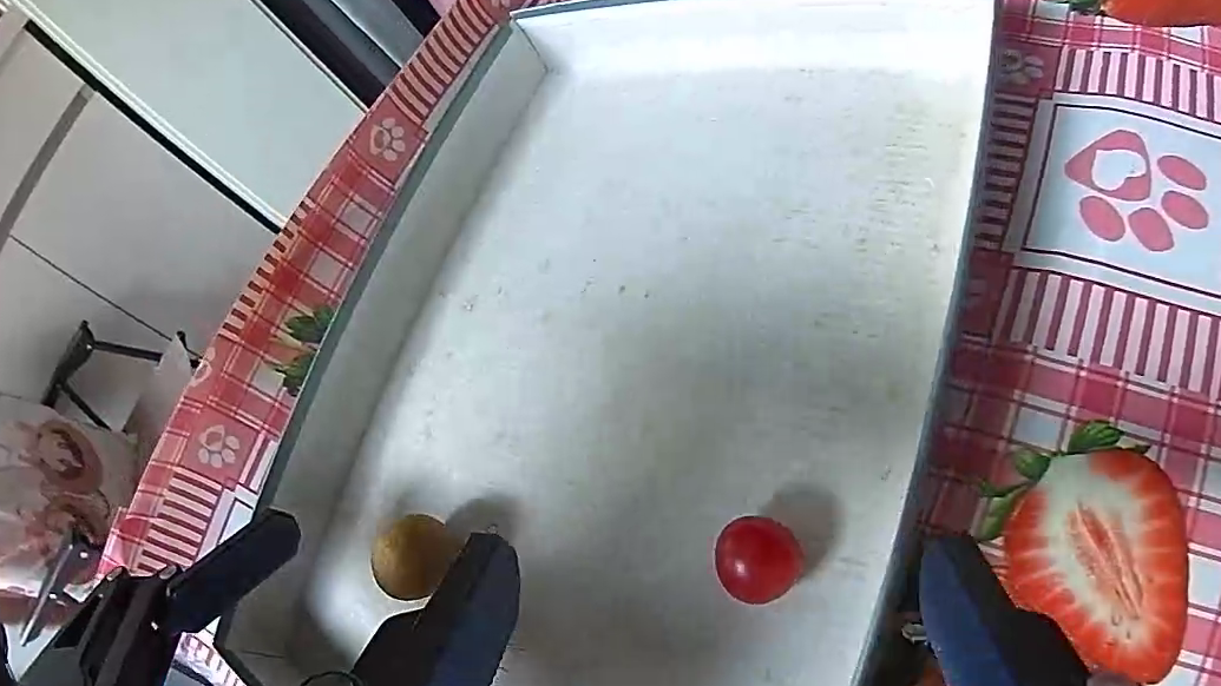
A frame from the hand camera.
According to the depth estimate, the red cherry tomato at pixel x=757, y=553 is 7 inches from the camera.
